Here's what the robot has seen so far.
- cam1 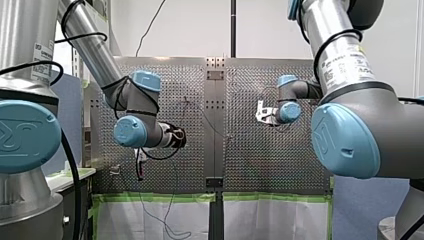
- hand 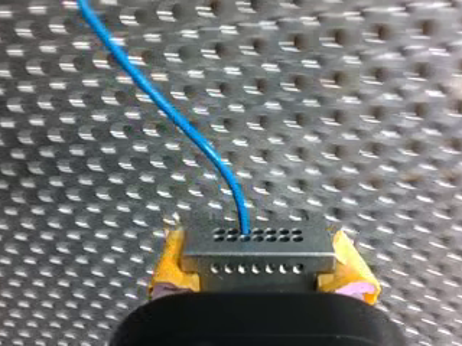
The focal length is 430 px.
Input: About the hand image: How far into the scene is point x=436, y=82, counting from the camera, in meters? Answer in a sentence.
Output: Relative to the camera, point x=436, y=82 sits at a depth of 0.210 metres.
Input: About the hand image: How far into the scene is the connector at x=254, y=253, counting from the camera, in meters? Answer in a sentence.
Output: The distance from the camera to the connector at x=254, y=253 is 0.122 metres.
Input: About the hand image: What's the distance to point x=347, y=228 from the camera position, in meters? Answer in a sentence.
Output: The distance between the camera and point x=347, y=228 comes out to 0.254 metres.
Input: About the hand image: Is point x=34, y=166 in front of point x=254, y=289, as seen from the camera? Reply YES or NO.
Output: NO
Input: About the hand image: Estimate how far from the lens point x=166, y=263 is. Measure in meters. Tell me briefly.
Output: Looking through the camera, point x=166, y=263 is about 0.128 metres away.
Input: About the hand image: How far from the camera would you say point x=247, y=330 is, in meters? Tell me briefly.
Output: Measured from the camera, point x=247, y=330 is 0.078 metres away.
